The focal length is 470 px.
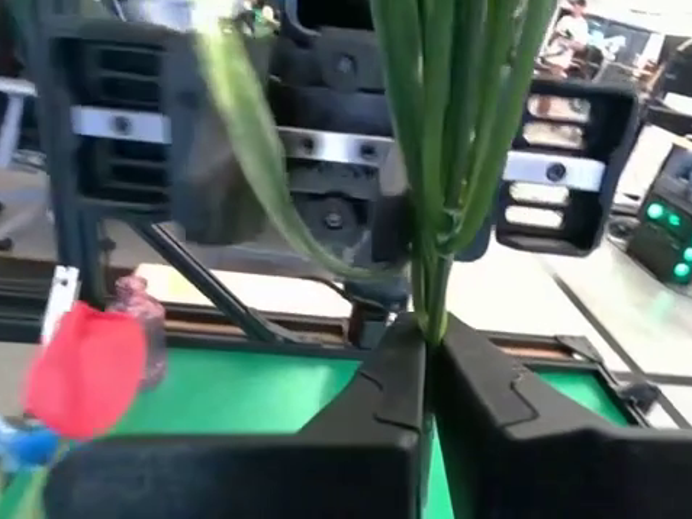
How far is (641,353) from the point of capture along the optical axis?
2.36m

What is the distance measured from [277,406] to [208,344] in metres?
0.14

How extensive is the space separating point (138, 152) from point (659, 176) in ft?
12.92

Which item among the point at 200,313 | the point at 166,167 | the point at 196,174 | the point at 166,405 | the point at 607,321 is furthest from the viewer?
the point at 607,321

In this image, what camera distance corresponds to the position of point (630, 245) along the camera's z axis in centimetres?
339.8

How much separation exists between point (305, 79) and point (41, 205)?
106.74 inches

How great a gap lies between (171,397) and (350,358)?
233mm

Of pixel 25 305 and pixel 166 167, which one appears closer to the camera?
pixel 166 167

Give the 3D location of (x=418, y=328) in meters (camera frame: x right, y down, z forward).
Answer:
(0.015, 0.014, 0.094)

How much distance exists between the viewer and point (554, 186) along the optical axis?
0.486 ft

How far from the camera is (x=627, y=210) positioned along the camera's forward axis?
3593 millimetres

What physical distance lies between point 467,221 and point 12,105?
86.36 inches

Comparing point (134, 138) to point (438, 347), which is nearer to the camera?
point (438, 347)

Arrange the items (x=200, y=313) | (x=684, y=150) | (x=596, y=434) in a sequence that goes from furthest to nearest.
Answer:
(x=684, y=150), (x=200, y=313), (x=596, y=434)

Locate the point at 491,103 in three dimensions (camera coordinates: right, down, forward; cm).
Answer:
(2.4, -2.6, 7.8)

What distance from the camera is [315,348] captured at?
25.66 inches

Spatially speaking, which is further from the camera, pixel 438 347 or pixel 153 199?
pixel 153 199

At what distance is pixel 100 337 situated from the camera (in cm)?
16.6

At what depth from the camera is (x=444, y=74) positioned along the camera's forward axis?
7.6cm

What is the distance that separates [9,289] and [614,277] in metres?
3.32

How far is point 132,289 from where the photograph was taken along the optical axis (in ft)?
1.73

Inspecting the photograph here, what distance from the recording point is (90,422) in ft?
0.54

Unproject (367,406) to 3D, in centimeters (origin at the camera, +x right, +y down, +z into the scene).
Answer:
(0.3, 2.0, 6.4)
